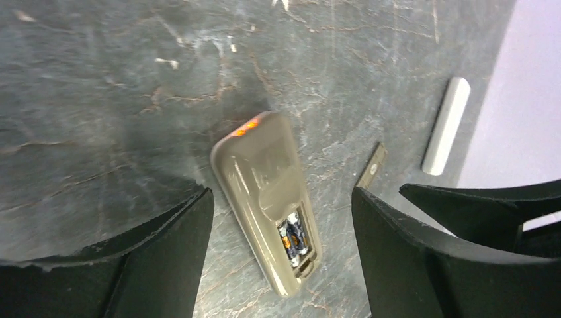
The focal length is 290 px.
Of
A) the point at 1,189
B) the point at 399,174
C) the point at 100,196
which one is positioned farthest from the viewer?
the point at 399,174

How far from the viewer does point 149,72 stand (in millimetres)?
115

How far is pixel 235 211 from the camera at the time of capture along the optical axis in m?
0.16

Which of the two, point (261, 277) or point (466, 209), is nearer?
point (261, 277)

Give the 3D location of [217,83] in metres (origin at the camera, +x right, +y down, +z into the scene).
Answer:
(-0.033, -0.037, 0.138)

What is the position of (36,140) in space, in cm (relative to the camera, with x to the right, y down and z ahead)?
(-8.4, -0.7, 9.6)

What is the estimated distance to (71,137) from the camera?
0.335ft

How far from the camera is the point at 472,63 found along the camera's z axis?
17.34 inches

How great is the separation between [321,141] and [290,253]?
82mm

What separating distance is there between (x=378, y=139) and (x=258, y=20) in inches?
6.94

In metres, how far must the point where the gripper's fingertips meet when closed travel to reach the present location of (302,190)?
0.03

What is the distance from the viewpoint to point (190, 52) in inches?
4.91

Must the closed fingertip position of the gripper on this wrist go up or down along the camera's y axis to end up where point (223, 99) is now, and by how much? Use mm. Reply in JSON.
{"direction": "up", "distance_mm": 49}

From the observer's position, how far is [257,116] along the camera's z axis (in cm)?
15.8

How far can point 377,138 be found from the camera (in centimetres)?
27.7

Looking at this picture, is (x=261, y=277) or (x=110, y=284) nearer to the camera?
(x=110, y=284)

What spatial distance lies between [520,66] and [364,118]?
526mm

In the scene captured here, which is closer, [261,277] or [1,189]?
[1,189]

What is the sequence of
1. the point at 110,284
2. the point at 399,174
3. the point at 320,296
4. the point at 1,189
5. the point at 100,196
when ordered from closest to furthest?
the point at 110,284
the point at 1,189
the point at 100,196
the point at 320,296
the point at 399,174

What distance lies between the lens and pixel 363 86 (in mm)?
232

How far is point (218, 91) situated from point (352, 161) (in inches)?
5.90

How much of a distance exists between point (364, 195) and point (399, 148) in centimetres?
21.6

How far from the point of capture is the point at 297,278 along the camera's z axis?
0.20 metres

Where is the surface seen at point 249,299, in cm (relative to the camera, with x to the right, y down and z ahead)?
(-2.6, 9.9, 20.2)

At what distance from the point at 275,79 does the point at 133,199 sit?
9.6cm

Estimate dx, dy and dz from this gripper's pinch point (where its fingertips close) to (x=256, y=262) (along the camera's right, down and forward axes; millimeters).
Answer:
(-18, 52, 47)

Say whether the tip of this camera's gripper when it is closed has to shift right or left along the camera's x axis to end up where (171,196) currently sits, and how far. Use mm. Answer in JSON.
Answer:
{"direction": "left", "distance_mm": 53}
